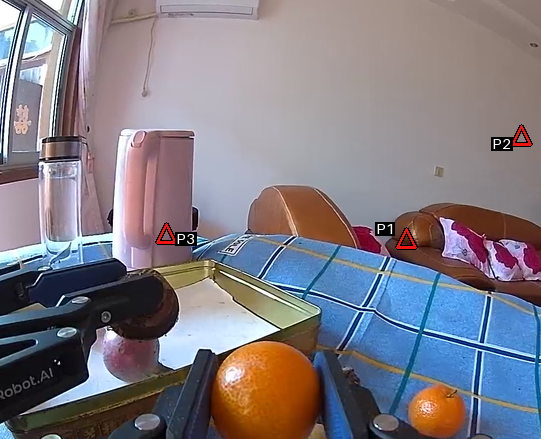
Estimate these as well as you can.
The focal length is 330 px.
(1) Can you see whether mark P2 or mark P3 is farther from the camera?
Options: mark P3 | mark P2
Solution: mark P2
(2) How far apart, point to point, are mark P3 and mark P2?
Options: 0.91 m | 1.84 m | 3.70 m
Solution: 3.70 m
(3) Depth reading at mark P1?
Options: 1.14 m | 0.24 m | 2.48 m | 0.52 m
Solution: 2.48 m
